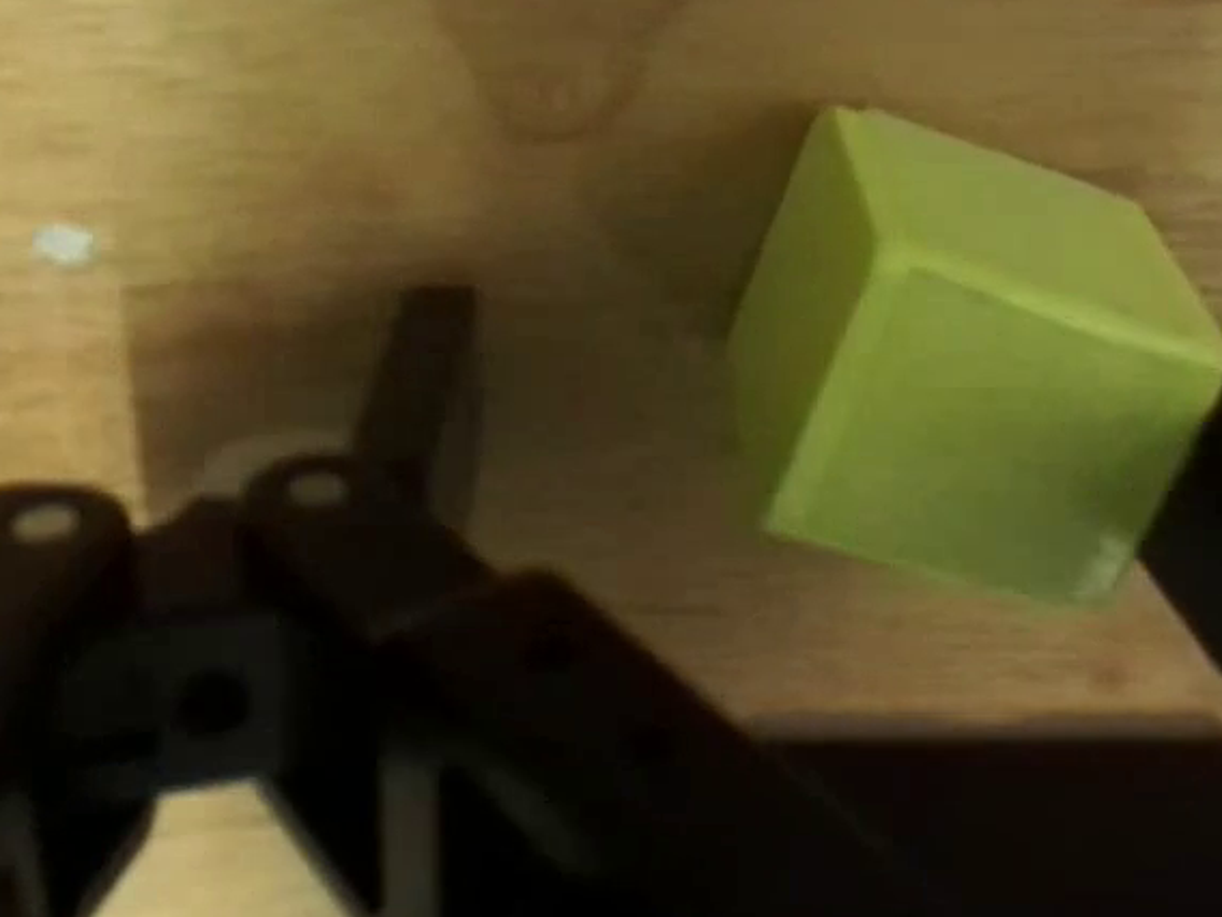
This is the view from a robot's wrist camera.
Estimate depth: the yellow-green block. Give it in cm. Round it.

13 cm

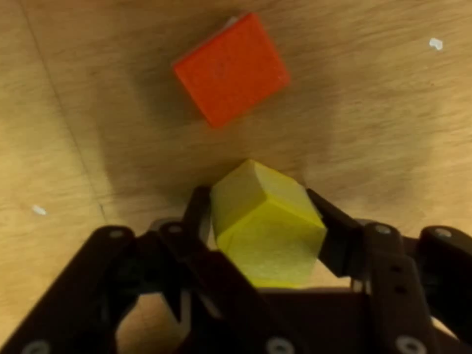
Estimate depth: the yellow block at pixel (271, 238). Give it in cm. Round it.

13 cm

